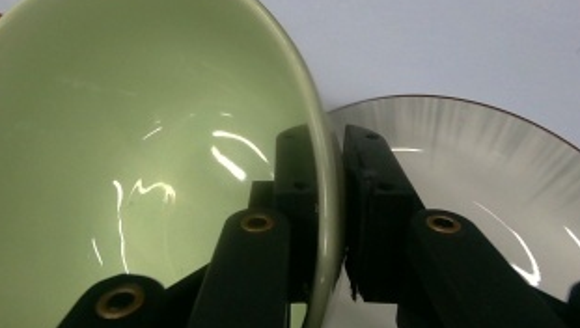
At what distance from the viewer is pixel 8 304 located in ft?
0.401

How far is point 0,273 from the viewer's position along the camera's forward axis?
124 millimetres

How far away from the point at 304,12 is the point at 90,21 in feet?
0.580

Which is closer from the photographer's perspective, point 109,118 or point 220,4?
point 220,4

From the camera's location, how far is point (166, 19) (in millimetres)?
112

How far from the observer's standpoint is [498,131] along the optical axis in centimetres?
18.3

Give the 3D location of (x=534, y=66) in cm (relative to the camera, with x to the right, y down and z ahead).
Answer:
(13.5, -5.4, 22.1)

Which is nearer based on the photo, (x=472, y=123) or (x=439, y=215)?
(x=439, y=215)

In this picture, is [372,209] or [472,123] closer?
[372,209]

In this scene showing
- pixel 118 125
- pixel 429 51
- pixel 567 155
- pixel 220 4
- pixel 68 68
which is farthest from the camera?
pixel 429 51

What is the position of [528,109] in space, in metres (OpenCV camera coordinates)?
(0.125, -0.029, 0.211)

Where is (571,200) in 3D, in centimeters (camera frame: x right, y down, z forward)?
(11.9, 1.5, 17.3)

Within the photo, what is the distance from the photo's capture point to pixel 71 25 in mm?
114

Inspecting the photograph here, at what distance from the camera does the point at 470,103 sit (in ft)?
0.604

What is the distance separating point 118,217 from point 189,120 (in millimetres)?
53

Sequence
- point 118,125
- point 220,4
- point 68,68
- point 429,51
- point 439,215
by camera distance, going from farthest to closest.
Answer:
point 429,51, point 118,125, point 68,68, point 220,4, point 439,215

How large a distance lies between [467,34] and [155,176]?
19.5cm

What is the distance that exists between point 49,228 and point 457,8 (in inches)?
9.70

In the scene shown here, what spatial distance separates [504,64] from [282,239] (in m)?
0.210

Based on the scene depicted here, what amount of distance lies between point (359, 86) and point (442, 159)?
0.222 feet

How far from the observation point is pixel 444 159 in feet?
0.635

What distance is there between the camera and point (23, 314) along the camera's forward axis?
0.125 metres

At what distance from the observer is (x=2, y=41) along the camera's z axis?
11.1 cm
